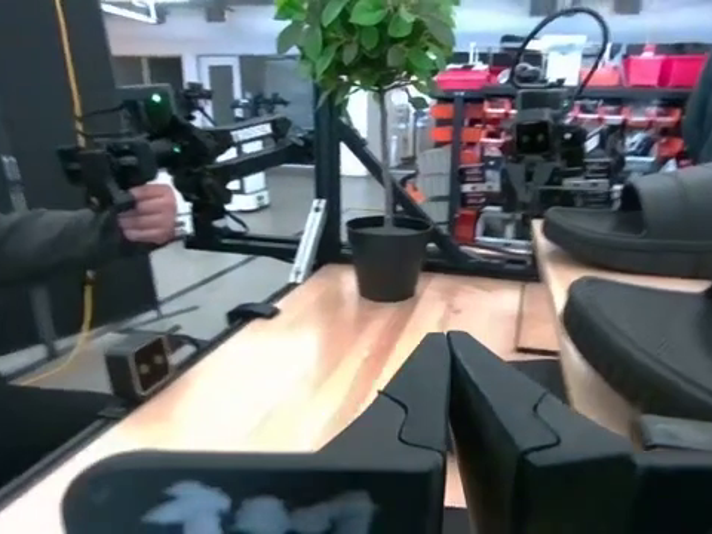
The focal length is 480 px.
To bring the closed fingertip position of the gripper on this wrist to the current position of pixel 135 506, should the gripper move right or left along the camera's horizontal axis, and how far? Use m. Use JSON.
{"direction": "left", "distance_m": 0.037}

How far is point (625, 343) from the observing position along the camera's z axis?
0.161 m

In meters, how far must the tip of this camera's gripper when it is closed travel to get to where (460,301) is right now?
0.543

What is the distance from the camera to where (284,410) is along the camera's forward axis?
41.4cm

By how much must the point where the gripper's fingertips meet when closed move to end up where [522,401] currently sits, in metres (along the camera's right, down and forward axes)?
(0.004, 0.001, -0.040)

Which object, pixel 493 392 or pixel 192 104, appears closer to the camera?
pixel 493 392

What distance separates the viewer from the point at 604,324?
171 mm

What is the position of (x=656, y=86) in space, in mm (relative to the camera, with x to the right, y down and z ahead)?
(1241, -745, 1861)

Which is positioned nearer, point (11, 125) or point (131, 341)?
point (131, 341)

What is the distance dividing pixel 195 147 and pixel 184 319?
6.198 feet

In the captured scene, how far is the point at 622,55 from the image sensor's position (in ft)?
6.343

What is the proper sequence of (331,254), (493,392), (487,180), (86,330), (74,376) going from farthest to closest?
(86,330) → (74,376) → (331,254) → (487,180) → (493,392)

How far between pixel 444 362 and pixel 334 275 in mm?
655

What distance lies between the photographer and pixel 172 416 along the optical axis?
0.408m

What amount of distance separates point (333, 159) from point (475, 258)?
27.0 cm

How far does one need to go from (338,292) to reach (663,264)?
441mm

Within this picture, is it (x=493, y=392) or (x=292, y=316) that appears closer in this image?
(x=493, y=392)

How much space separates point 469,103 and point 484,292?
2.063 metres

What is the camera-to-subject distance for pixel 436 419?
0.065 meters

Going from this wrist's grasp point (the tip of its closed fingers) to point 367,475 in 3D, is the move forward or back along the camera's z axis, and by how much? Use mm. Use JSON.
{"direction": "back", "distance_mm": 74}

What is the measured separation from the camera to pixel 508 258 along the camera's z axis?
0.739m

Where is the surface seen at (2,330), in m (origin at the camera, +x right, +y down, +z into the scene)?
(-1.499, 0.269, 2.162)

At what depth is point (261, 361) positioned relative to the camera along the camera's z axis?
19.46 inches

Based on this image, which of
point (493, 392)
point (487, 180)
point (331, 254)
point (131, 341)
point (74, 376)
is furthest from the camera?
point (74, 376)

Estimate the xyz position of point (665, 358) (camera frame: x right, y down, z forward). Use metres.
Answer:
(0.103, 0.031, 0.150)

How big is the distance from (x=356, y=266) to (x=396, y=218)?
98 millimetres

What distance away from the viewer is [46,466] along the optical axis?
13.90 inches
